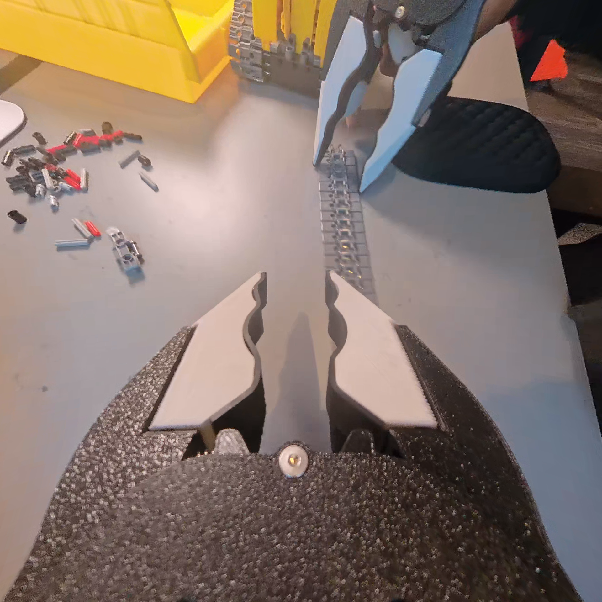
### What's the depth to point (48,129)? Give it in m.
Looks like 0.250m.

### How far does the camera sit from point (301,102)? Give it in m.
0.301m, roughly.

### Report the depth value at point (402,283). Give it in m.
That's 0.211m.

### Depth check: which is nearer the camera, point (6,113) or point (526,95)?
Point (6,113), I think.

### What's the range from the camera to point (242,267)? Give it in m.
Approximately 0.206m.

### does point (47,15) exceed 0.2m in distance from the camera
Yep

